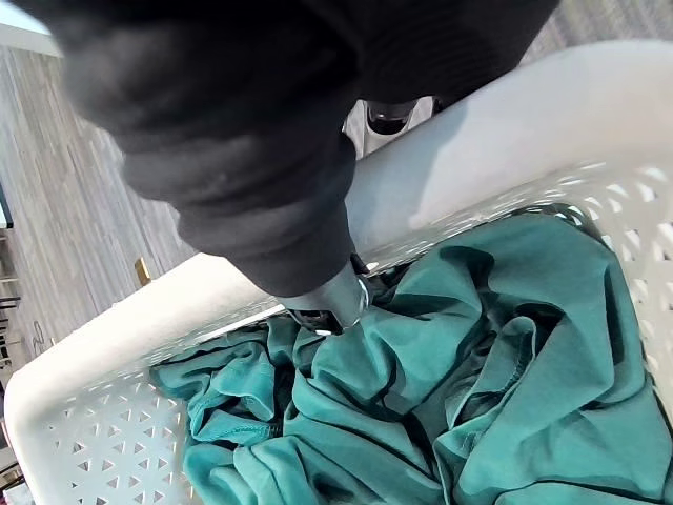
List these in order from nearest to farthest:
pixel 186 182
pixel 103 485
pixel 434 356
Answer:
1. pixel 186 182
2. pixel 434 356
3. pixel 103 485

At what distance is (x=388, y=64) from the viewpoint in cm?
6.0

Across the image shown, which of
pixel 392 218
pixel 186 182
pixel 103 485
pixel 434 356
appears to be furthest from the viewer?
pixel 103 485

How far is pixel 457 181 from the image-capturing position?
7.1 centimetres

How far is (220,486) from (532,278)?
0.21m

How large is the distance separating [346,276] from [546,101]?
53 mm

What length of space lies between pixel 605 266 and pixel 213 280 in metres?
0.13

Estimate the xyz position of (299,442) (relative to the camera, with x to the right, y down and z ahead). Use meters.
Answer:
(-0.015, 0.091, 0.163)

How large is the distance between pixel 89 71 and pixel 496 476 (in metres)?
0.18

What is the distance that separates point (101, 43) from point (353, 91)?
0.111 feet

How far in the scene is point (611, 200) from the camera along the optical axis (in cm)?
9.1

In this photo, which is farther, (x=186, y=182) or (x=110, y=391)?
(x=110, y=391)

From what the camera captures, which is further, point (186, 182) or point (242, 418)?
point (242, 418)

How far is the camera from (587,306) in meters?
0.11

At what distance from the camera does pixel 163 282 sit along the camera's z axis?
108 mm

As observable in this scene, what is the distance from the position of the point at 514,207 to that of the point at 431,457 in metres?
0.12

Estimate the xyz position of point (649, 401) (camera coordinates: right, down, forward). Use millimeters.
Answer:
(111, 48, 108)

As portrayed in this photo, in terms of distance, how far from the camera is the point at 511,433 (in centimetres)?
12.5

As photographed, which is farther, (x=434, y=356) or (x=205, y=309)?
(x=434, y=356)

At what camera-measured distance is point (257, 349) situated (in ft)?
0.64

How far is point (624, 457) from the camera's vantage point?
4.54 inches

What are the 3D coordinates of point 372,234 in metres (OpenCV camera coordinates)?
(0.011, -0.008, 0.079)

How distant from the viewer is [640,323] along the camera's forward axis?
0.11 metres
